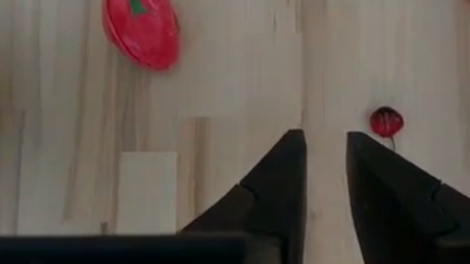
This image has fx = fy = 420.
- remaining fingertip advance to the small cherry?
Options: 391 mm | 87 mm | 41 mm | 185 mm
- 185 mm
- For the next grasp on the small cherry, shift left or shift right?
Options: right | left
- right
